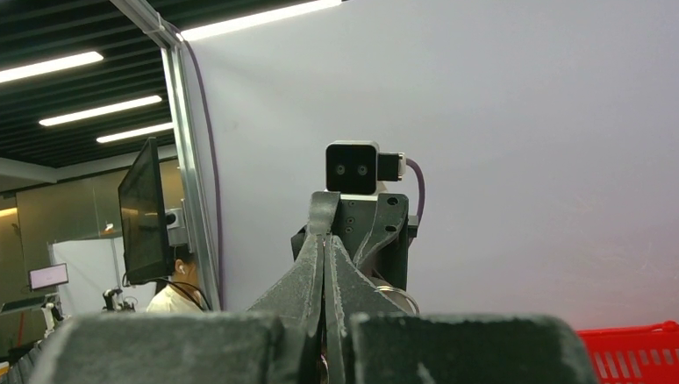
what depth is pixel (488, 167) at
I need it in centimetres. 68.2
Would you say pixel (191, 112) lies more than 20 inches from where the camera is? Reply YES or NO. YES
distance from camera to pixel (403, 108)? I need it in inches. 27.6
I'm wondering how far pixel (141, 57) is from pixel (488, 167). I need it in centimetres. 304.0
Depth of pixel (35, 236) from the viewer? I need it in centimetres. 413.6
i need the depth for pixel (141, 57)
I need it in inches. 114.6
